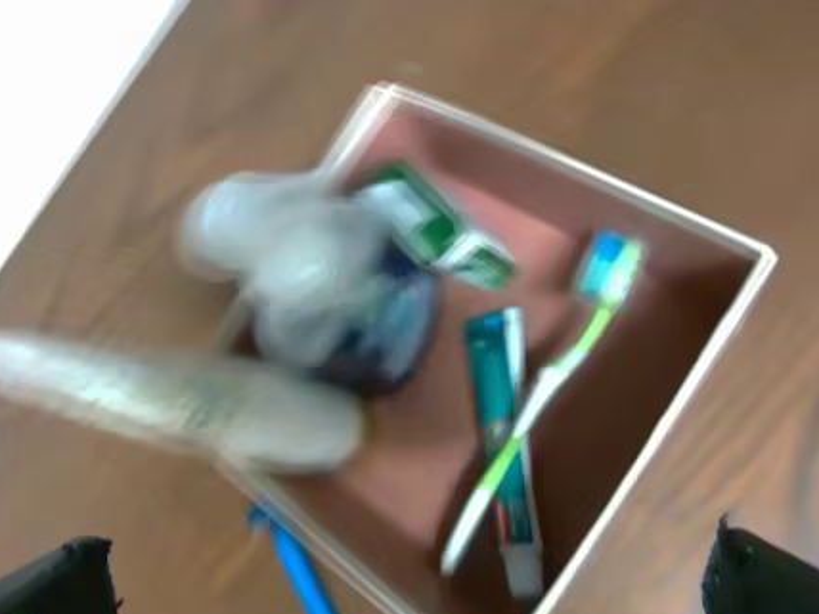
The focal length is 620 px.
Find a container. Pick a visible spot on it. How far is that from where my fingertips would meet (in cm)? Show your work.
Where the fingertips would meet: pixel (391, 565), depth ≈ 9.5 cm
Container: pixel (406, 486), depth ≈ 34.5 cm
Forward = object depth − fingertip depth = 34.5 − 9.5 = 25.0 cm
Right of the fingertips ≈ 0.6 cm
Down from the fingertips ≈ 4.5 cm
Distance = √(forward² + right² + down²) = √(25.0² + 0.6² + 4.5²) = 25.4 cm
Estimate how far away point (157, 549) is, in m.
0.398
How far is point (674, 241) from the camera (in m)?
0.261
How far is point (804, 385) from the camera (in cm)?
28.6
